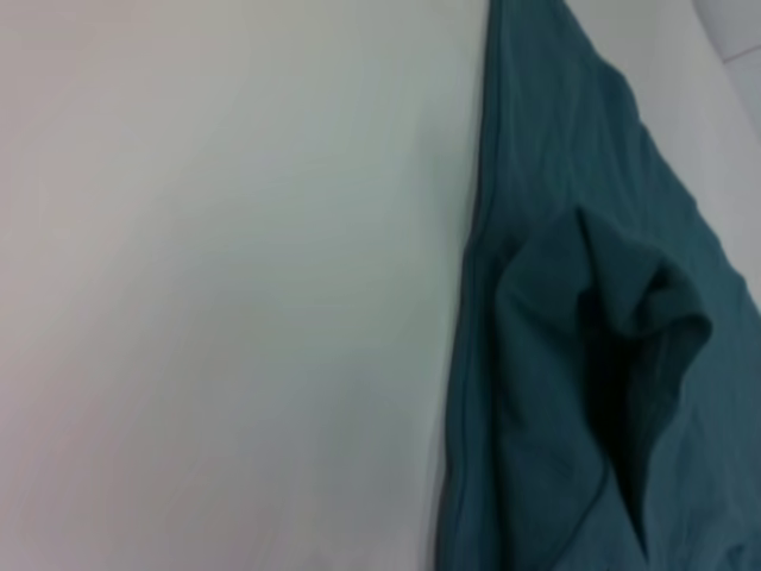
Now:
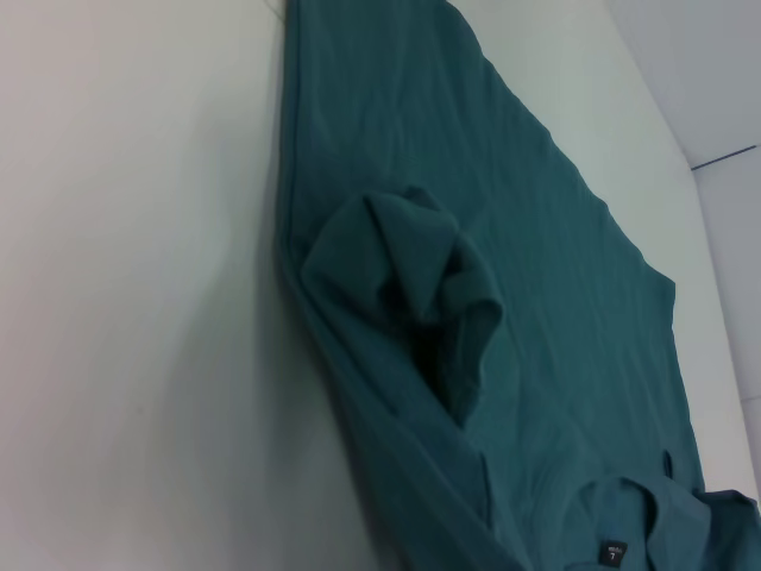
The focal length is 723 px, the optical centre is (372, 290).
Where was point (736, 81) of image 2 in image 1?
out of view
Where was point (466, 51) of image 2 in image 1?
[625, 114]
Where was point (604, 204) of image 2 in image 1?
[742, 279]
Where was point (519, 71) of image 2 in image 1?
[668, 141]
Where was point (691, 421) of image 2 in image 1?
out of view
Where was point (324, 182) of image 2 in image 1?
[515, 206]
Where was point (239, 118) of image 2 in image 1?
[450, 141]
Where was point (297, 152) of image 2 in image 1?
[495, 177]
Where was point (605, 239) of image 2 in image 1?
[747, 313]
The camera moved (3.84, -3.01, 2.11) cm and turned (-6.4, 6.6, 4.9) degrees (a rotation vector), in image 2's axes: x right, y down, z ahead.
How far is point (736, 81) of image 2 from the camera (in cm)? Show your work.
In image 1: out of view, so can't triangulate
Depth ≈ 96.3 cm
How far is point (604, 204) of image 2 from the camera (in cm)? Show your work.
In image 1: (742, 279)
Lens distortion: small
Without the rotation = (742, 279) rotated by (6.4, -6.6, -4.9) degrees = (640, 173)
Disparity in x = 640 - 604 = 36 px
Pixels from centre = 640 - 372 = 268 px
Depth = (focal length * move right - pixels from centre * move ahead) / disparity = (723 * 3.84 - 268 * 2.11) / 36 = (2776.32 - 565.48) / 36 = 2210.84 / 36 = 61.4 cm
